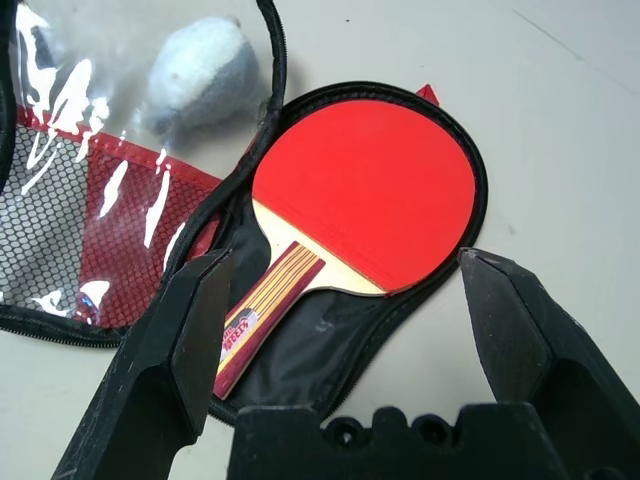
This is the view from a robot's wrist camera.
Depth to point (600, 338), please. I need it in mm. Number only. 234
Would you say point (310, 428) is behind point (407, 121), depth-wise, from the camera's view? (yes/no) no
the depth at point (63, 435), in mm? Number only. 199
What's the z-distance of point (122, 436) from the camera, in mm? Number only. 65
What's the camera depth reading for point (498, 282), in mm? Number only. 98
